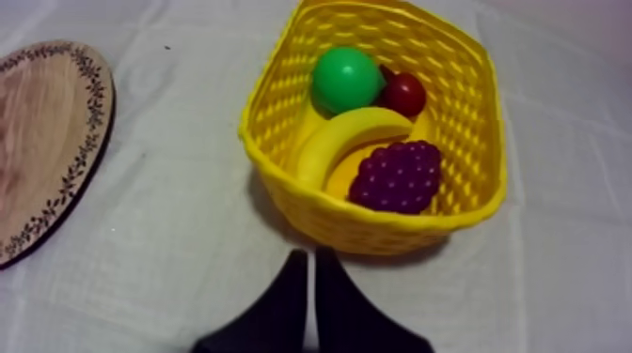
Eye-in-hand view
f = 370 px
depth reading for the spot at (271, 269): 0.279m
the spot at (591, 163) or the spot at (572, 60) in front: The spot at (591, 163)
distant one of the spot at (111, 56), the spot at (232, 287): The spot at (111, 56)
the spot at (411, 25) distance to camera: 0.323m
lens-to-spot at (13, 241) distance: 0.239m
distance from the spot at (572, 60) to the spot at (271, 269): 0.596m
